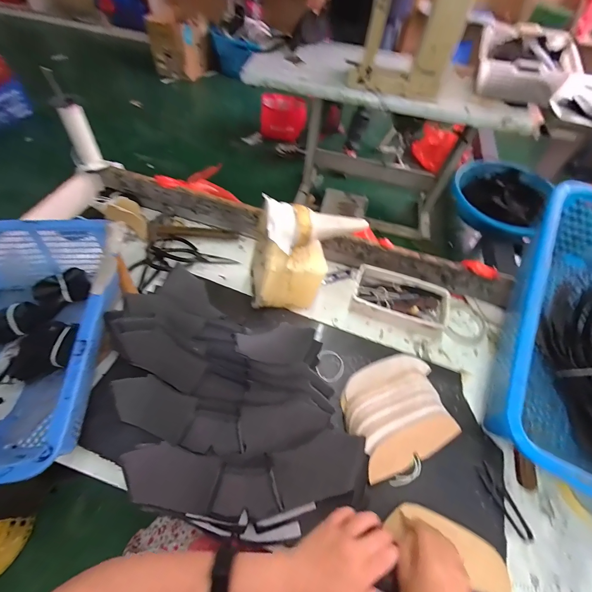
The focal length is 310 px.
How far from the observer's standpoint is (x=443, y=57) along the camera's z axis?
1166 mm

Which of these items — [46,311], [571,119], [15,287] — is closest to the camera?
[46,311]

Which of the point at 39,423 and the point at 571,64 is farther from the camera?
the point at 571,64

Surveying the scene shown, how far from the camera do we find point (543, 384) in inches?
20.85

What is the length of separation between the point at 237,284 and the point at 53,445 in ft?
1.305

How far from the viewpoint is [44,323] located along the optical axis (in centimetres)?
52.4

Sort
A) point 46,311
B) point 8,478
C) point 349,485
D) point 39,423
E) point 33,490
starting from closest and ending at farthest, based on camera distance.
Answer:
point 8,478 < point 349,485 < point 39,423 < point 46,311 < point 33,490

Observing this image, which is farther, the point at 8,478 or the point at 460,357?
the point at 460,357

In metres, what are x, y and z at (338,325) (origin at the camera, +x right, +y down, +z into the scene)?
(0.085, 0.059, 0.616)

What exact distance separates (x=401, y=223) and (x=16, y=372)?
6.584 ft

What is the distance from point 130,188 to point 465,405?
849mm

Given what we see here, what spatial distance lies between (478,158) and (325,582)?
7.840 ft

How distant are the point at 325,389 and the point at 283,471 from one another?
0.414ft

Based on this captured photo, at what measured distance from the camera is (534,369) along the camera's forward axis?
1.770 feet

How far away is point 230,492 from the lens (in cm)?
41.8

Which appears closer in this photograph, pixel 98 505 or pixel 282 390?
pixel 282 390

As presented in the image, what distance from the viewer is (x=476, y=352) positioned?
24.00 inches

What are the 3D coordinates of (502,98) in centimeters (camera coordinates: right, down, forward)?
(86.7, -82.7, 129.4)

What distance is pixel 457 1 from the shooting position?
3.453 feet

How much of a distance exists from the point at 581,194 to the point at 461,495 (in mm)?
554

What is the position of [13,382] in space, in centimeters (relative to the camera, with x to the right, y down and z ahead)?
(-43.7, 13.4, 47.8)

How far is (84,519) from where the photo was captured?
1010 millimetres

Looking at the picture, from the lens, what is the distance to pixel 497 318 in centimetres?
64.5
